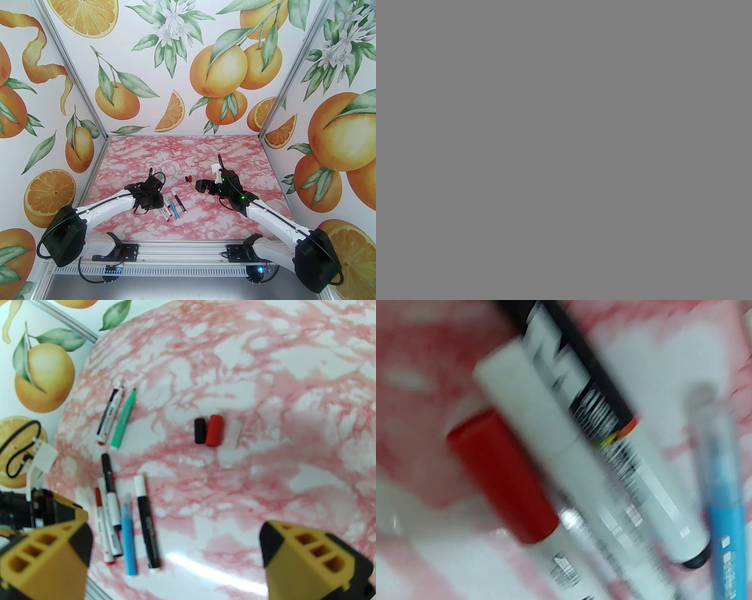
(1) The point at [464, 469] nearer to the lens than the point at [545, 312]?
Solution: no
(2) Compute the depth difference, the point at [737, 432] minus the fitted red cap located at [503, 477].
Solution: about 3.4cm
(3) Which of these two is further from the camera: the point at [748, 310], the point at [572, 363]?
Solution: the point at [748, 310]
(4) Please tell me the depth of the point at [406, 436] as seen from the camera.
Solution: about 10.5cm
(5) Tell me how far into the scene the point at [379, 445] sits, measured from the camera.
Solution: about 10.3cm
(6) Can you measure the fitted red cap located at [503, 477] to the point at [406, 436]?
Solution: about 3.2cm
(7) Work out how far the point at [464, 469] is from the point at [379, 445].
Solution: about 2.7cm
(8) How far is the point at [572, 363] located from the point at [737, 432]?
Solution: about 7.6cm
